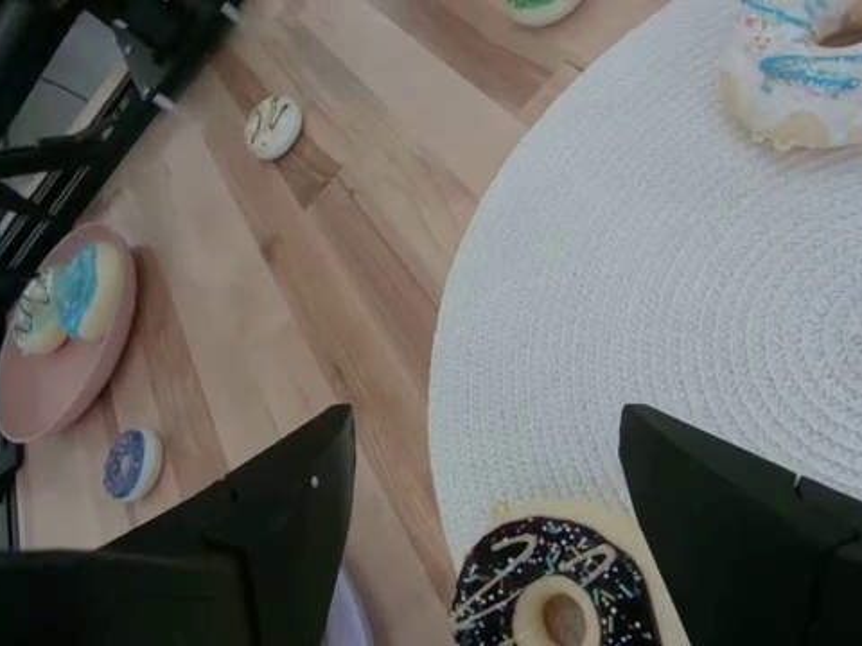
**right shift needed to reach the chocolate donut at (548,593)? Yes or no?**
yes

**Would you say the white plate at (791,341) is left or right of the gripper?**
right

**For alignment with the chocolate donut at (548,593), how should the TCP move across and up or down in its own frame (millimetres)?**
29 mm to the right and 99 mm down

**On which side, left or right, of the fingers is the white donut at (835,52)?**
right

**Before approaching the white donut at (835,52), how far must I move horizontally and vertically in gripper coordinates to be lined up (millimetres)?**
126 mm to the right and 75 mm up

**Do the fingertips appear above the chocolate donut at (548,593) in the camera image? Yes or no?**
yes

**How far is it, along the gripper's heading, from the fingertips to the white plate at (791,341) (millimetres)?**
roughly 96 mm

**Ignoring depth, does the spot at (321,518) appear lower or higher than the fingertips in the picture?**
lower

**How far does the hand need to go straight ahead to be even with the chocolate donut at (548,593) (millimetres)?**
roughly 61 mm

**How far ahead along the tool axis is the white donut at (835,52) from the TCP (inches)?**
roughly 4.9 in

